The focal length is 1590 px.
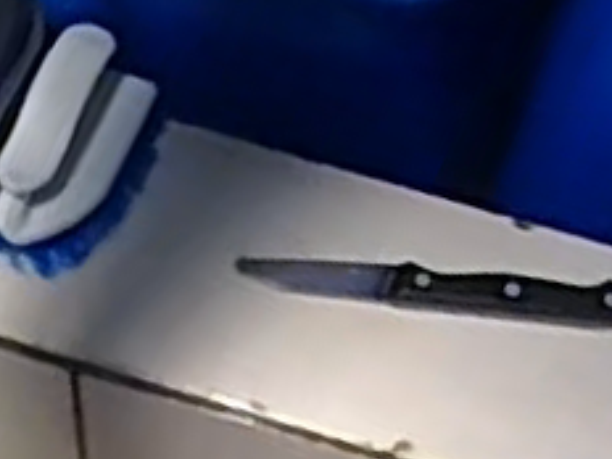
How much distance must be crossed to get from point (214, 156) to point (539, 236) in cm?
15.7

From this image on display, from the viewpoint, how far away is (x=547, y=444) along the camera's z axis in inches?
27.10

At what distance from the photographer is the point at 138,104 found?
74.1cm

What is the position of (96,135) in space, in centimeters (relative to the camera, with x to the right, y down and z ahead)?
(-9.6, -4.3, 72.3)

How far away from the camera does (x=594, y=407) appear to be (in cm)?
69.8

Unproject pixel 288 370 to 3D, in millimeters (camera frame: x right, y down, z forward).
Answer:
(-7, 61, 698)

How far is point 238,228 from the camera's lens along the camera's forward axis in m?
0.73

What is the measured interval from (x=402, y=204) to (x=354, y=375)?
0.09 meters

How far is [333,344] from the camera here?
707 millimetres

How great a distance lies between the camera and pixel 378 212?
738 mm

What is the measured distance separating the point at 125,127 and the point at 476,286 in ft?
0.58

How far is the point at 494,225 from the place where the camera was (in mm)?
741

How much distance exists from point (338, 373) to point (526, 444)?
0.09 m

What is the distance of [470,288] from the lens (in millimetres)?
718

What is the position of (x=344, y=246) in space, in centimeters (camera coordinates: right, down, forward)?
(1.8, 0.8, 72.9)

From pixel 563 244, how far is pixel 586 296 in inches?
1.13

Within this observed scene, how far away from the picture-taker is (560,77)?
2.335 ft
